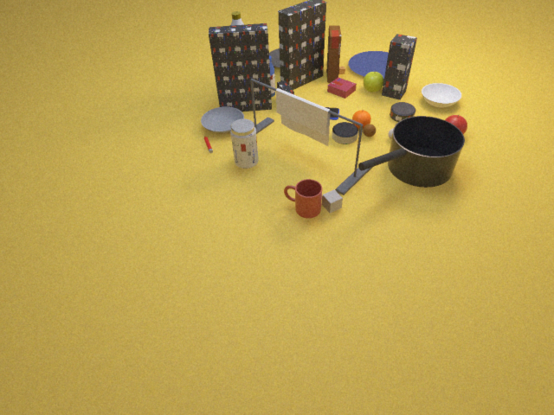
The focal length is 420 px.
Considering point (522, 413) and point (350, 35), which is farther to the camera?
point (350, 35)

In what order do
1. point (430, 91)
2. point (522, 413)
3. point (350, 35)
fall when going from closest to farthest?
point (522, 413) < point (430, 91) < point (350, 35)

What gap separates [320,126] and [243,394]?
74.0 cm

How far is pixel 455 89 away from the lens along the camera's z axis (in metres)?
1.514

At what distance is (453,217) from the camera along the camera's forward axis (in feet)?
3.712

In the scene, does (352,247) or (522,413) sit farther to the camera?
(352,247)

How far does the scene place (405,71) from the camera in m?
1.463

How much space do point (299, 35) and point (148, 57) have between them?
75.8 cm

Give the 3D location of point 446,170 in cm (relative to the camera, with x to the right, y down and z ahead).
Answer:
(48.0, -10.4, 118.0)

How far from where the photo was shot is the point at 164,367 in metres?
0.868

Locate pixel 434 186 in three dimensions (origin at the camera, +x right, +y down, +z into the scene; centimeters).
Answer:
(46.2, -6.2, 121.7)

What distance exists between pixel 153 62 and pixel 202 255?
1.126 meters

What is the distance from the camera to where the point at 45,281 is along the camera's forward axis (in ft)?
3.387

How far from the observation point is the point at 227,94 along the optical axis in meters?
1.473

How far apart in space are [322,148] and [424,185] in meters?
0.344

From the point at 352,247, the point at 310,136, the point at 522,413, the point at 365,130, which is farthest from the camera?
the point at 365,130

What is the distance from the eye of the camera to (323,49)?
160.5 cm

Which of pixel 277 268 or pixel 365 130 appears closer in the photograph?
pixel 277 268

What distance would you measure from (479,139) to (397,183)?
368 mm

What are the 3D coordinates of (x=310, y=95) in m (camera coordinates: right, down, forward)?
(0.127, -0.428, 1.590)

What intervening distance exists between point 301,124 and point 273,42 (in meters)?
0.844

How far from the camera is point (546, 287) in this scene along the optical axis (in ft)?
3.180

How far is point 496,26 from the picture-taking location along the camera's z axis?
6.418 ft
